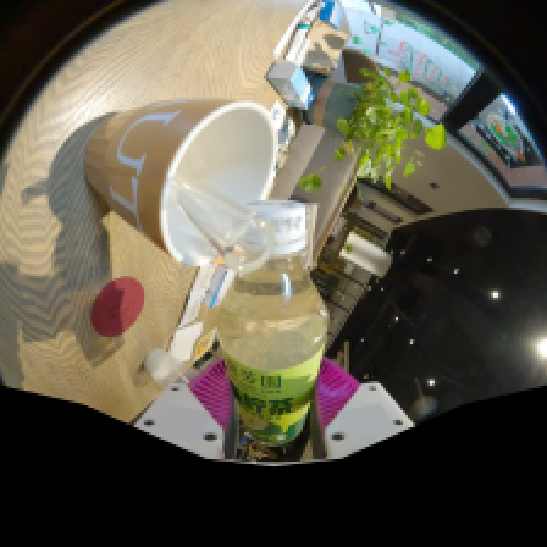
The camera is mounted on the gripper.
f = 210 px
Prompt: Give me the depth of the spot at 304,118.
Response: 0.36 m

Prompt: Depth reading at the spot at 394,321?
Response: 3.87 m

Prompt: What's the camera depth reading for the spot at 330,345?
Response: 6.09 m

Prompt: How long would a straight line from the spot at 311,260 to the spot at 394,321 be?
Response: 3.50 m

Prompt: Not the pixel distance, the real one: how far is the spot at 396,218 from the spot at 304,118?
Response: 5.65 m

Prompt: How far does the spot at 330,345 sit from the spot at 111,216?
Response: 6.63 m

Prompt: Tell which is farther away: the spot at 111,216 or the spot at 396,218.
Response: the spot at 396,218

